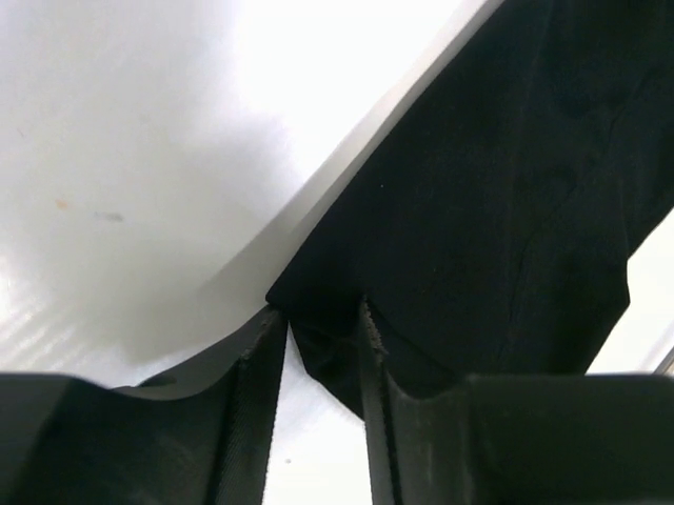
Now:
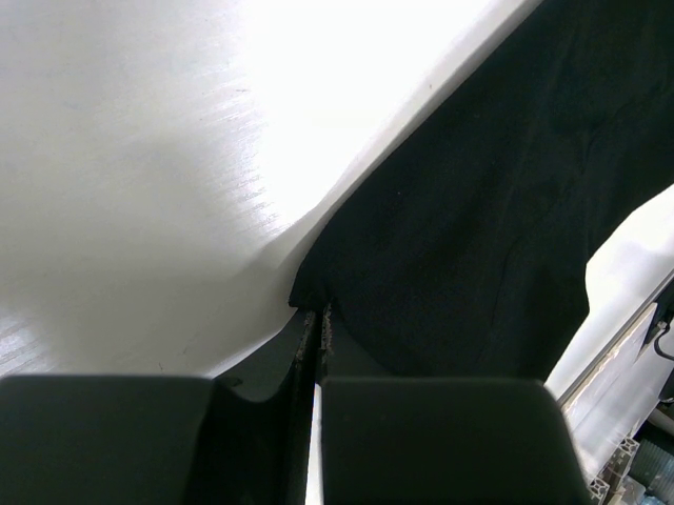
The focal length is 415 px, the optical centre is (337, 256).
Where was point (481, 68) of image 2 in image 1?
[324, 231]
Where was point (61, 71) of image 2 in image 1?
out of view
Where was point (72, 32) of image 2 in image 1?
out of view
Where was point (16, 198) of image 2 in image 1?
out of view
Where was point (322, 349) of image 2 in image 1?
on the gripper
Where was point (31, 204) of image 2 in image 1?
out of view
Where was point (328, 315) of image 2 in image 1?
on the gripper
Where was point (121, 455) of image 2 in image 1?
on the gripper
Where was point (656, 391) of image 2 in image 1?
out of view
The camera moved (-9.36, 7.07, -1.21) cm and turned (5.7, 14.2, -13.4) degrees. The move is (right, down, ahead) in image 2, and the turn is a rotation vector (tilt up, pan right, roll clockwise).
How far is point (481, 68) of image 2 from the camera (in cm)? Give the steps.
Match in image 1: (324, 231)
Lens distortion: small
With the camera's turn undone = (324, 231) rotated by (-5.7, -14.2, 13.4) degrees = (221, 257)
Shift in x = 221 - 481 = -260 px
Pixels from centre = 221 - 337 = -116 px
Depth = (focal length * move right - pixels from centre * move ahead) / shift = (415 * (-9.36) - (-116) * (-1.21)) / (-260) = (-3884.4 - 140.36) / (-260) = -4024.76 / (-260) = 15.5 cm
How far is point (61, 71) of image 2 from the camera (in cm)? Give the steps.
Match in image 1: out of view, so can't triangulate
Depth: about 8.2 cm
